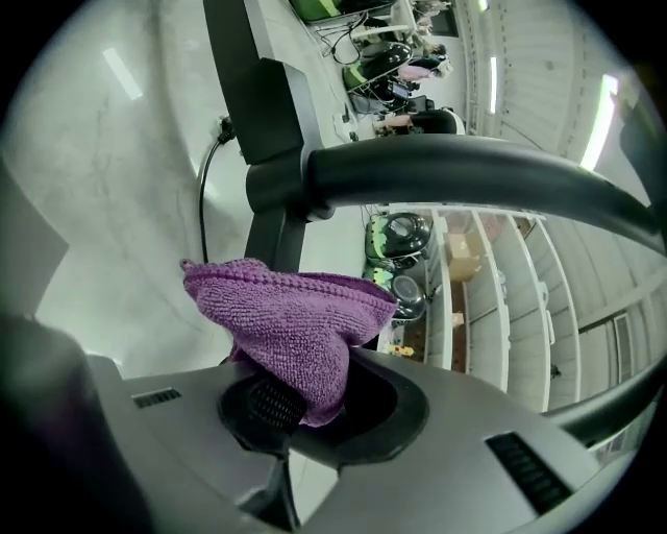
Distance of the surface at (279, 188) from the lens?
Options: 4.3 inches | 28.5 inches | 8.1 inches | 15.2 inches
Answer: 4.3 inches
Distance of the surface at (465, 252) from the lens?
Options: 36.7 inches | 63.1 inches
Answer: 36.7 inches
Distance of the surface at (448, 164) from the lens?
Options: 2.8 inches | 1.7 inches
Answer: 2.8 inches
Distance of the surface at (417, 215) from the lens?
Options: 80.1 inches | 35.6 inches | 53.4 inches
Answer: 35.6 inches
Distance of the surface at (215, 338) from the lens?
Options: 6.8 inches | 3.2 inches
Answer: 6.8 inches
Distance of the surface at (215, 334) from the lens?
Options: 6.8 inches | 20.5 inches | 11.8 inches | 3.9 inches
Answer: 6.8 inches
